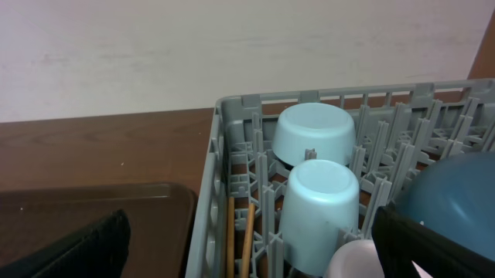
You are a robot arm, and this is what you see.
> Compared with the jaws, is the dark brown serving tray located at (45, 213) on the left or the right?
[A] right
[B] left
[B]
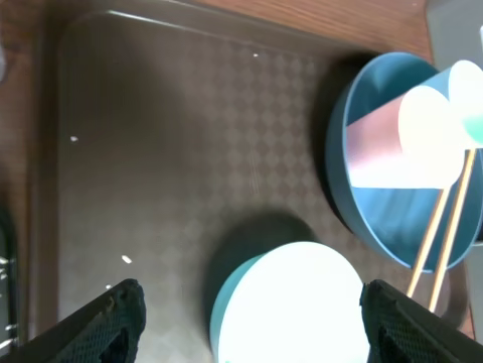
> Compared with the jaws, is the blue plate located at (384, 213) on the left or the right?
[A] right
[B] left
[A]
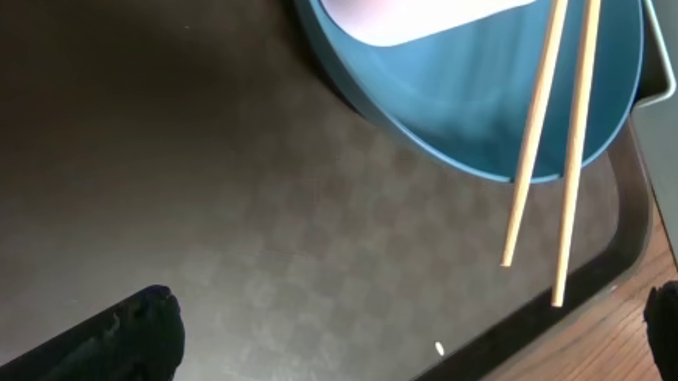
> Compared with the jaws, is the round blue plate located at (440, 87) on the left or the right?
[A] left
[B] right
[B]
